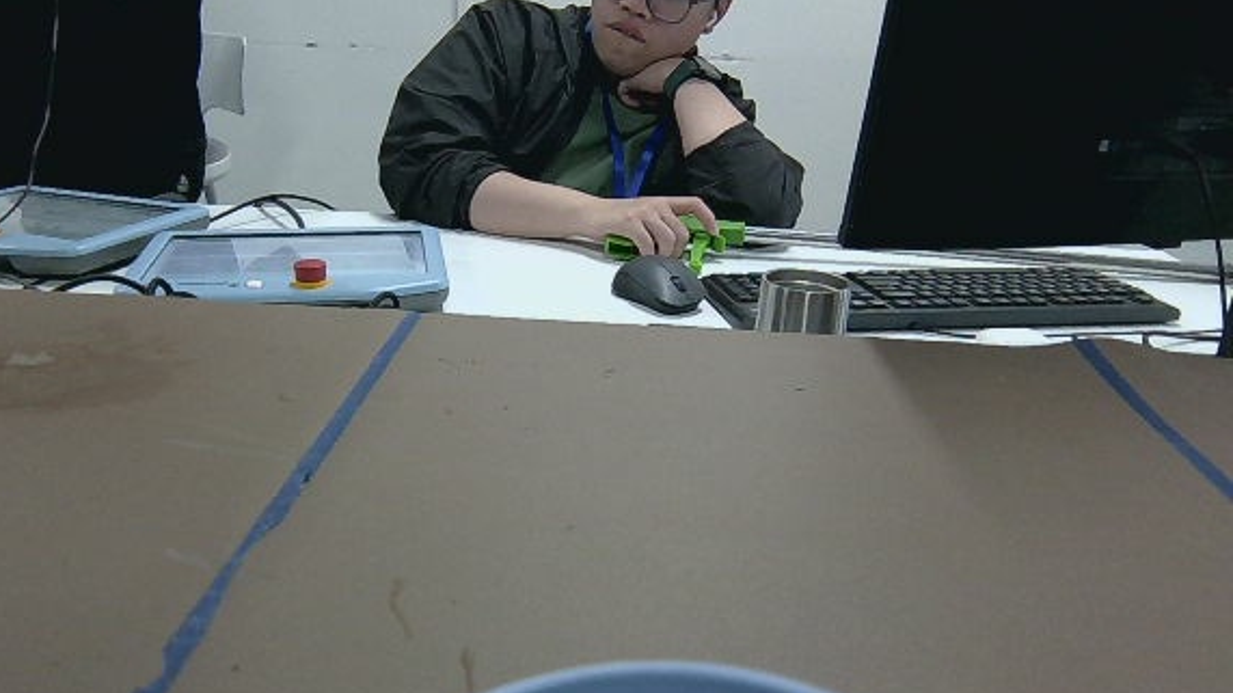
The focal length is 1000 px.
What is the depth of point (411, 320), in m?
0.609
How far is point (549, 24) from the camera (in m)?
1.346
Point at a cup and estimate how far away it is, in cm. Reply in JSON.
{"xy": [797, 301], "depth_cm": 63.7}
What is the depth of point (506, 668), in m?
0.312
